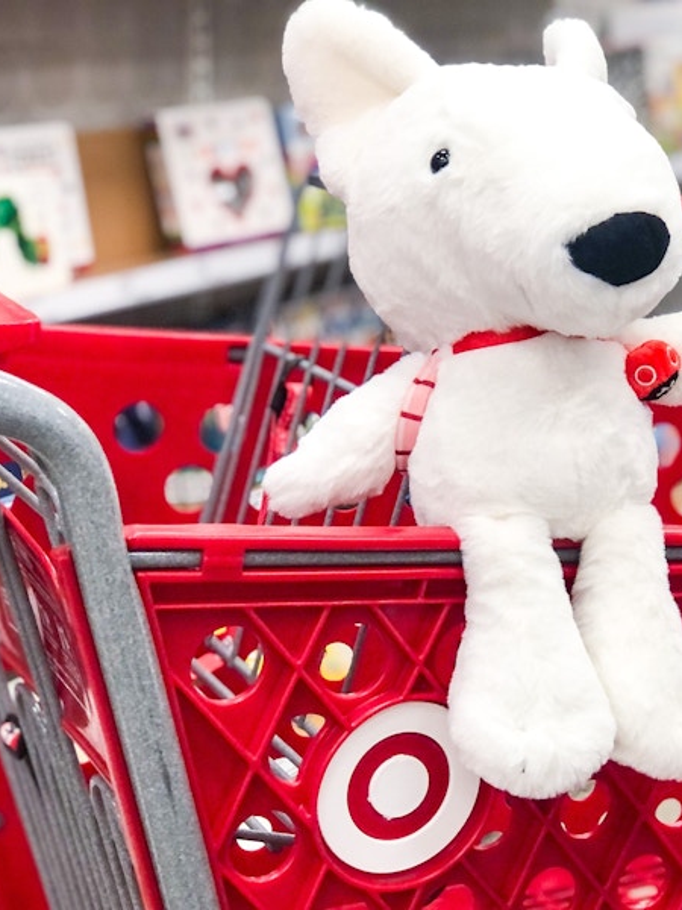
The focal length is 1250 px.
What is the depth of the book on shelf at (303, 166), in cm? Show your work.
Edges: (289, 102), (317, 232)
Real size ≈ 20.6 cm
Size in the image = √((317 − 289)² + (232 − 102)²) = 133 px
Distance = focal length × real size / size in the image = 1250 × 20.6 / 133 = 193.6 cm
